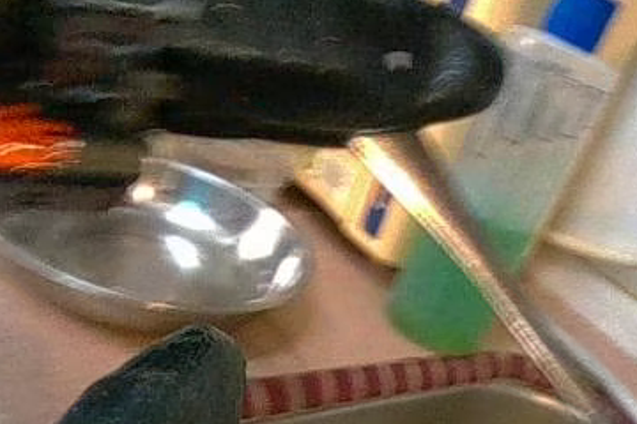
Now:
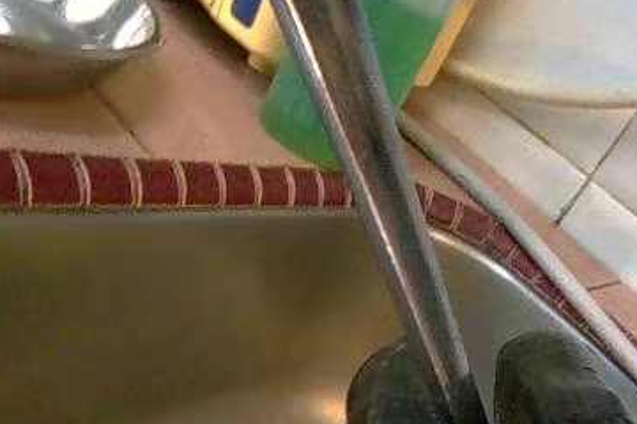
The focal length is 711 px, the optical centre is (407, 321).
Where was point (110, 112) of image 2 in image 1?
[273, 333]
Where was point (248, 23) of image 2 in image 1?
[374, 234]
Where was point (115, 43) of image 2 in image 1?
[280, 278]
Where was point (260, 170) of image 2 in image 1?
[390, 365]
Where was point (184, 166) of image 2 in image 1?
[330, 373]
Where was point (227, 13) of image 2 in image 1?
[357, 226]
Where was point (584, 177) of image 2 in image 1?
out of view
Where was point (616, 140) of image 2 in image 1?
out of view
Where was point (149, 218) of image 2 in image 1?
[303, 418]
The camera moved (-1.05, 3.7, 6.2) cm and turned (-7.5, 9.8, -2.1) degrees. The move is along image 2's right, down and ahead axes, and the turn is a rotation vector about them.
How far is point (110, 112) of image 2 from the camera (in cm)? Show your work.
In image 1: (273, 333)
Lens distortion: small
Without the rotation = (273, 333) rotated by (7.5, -9.8, 2.1) degrees = (141, 230)
Disparity in y = 230 - 112 = 118 px
Pixels from centre = 230 - 321 = -91 px
Depth = (focal length · move down - pixels from centre · move ahead) / disparity = (711 · 3.7 - (-91) · 6.2) / 118 = (2630.7 - (-564.2)) / 118 = 3194.9 / 118 = 27.1 cm
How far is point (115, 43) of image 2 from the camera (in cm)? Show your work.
In image 1: (280, 278)
Lens distortion: small
Without the rotation = (280, 278) rotated by (7.5, -9.8, 2.1) degrees = (149, 171)
Disparity in y = 171 - 43 = 128 px
Pixels from centre = 171 - 321 = -150 px
Depth = (focal length · move down - pixels from centre · move ahead) / disparity = (711 · 3.7 - (-150) · 6.2) / 128 = (2630.7 - (-930)) / 128 = 3560.7 / 128 = 27.8 cm
